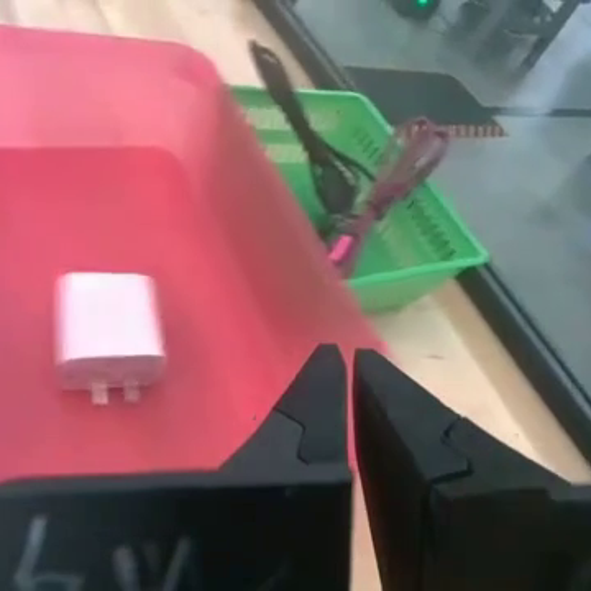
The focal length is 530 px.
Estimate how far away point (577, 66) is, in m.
3.78
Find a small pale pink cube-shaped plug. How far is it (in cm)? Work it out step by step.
Position in the image: (109, 335)
Edges: (110, 273), (110, 389)
Span in the image = 389 − 273 = 116 px
Physical span ≈ 5.1 cm
Depth = focal length × physical span / span in the image = 530 × 5.1 / 116 = 23.3 cm
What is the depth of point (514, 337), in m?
0.34
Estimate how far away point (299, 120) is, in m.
0.32
